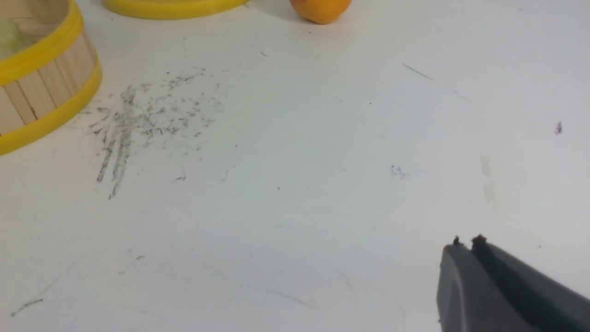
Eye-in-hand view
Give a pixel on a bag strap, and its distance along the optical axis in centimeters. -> Not in this picture
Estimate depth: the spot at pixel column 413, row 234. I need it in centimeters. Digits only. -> 27
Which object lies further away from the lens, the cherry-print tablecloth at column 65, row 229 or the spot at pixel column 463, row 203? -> Not in view
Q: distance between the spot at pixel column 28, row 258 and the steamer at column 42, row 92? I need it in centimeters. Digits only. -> 14
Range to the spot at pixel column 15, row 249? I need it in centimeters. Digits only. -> 26
